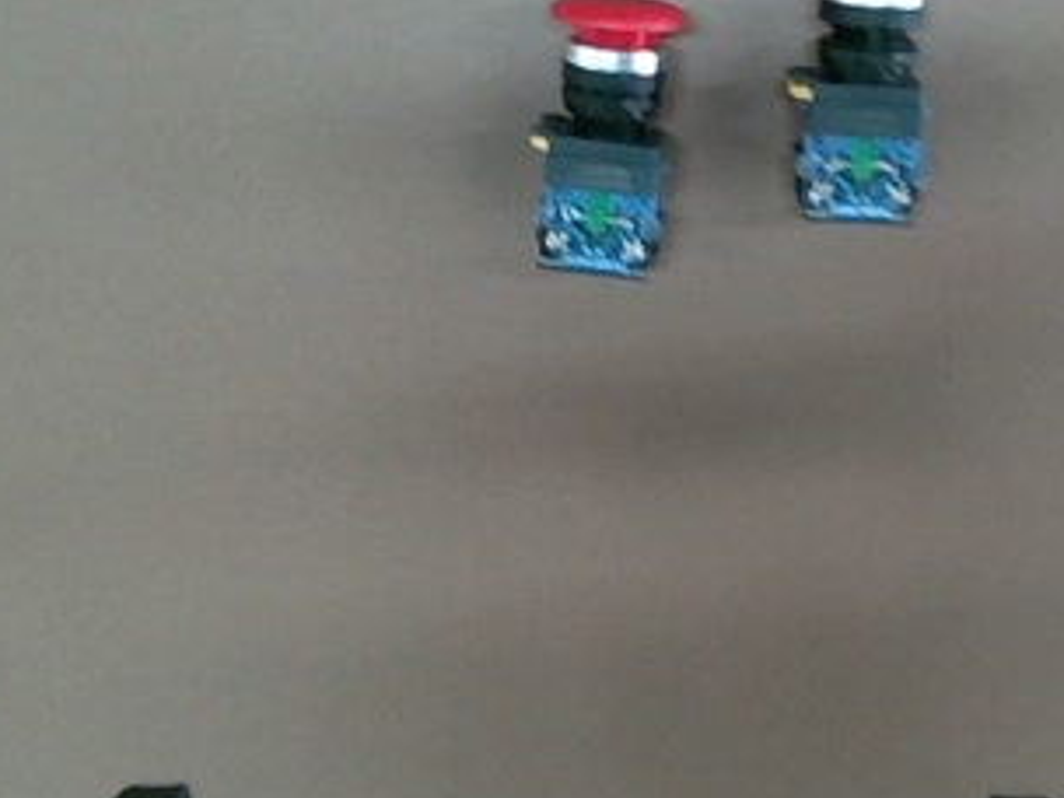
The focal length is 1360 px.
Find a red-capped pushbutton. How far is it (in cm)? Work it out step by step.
Position in the image: (607, 19)
Edges: (565, 22), (687, 22)
Span in pixels = 687 − 565 = 122 px
Real span ≈ 3.4 cm
Depth = focal length × real span ÷ span in pixels = 1360 × 3.4 ÷ 122 = 37.9 cm
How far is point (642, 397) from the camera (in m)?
0.436
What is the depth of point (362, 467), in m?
0.445
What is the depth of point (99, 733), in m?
0.477
